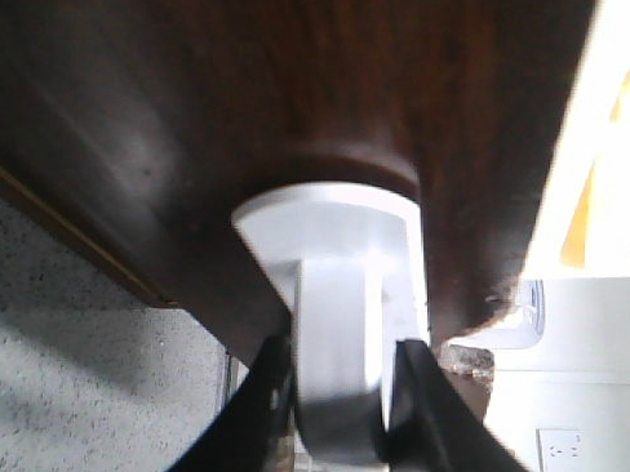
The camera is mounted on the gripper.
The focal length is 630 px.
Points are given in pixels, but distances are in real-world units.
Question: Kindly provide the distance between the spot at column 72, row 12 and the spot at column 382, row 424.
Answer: 2.4 in

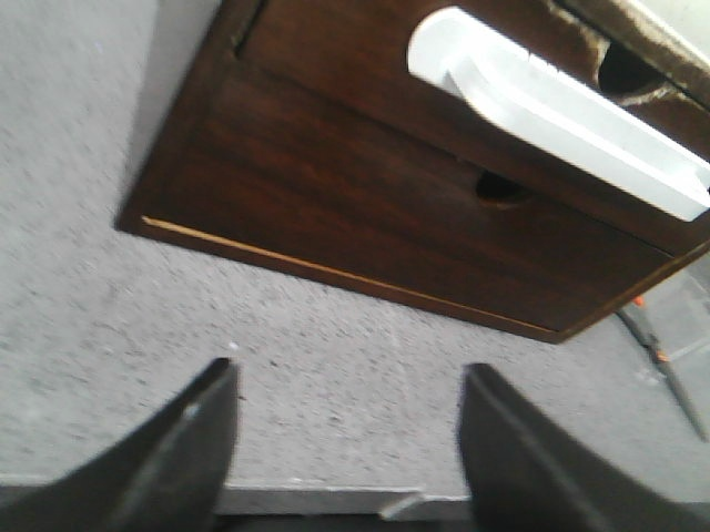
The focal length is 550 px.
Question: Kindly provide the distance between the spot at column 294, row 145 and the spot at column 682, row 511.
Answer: 8.5 in

